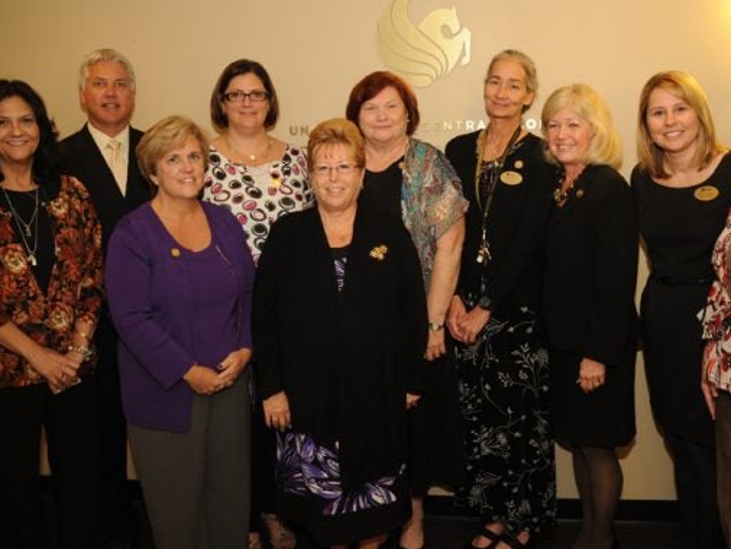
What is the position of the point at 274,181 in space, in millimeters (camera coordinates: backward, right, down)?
(-2884, -355, -368)

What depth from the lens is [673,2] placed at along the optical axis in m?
3.10

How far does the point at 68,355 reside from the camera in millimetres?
2660

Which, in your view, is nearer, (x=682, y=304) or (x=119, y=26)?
(x=682, y=304)

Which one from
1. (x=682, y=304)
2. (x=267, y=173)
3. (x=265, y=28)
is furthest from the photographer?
(x=265, y=28)

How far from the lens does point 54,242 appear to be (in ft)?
8.60

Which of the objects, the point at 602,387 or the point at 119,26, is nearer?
the point at 602,387

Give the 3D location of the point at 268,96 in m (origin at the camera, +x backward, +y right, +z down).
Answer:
(-2.91, -0.38, -0.71)

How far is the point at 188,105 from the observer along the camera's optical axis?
3.67 meters

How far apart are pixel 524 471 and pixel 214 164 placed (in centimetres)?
176

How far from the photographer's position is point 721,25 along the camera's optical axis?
3.07 m

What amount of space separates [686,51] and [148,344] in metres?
2.58

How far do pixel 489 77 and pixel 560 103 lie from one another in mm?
357

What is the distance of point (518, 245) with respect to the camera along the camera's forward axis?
9.03 feet

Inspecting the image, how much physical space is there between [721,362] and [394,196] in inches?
51.9

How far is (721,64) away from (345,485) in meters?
2.44

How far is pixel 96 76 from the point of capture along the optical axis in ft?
10.2

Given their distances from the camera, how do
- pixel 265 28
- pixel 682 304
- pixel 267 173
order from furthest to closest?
1. pixel 265 28
2. pixel 267 173
3. pixel 682 304

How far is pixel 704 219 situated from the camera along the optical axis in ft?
7.78

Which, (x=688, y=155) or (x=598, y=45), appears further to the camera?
(x=598, y=45)

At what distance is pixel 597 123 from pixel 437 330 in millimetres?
994

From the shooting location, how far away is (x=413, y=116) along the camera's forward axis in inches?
113

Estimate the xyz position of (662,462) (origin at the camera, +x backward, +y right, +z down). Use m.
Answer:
(-3.42, 1.45, 0.92)
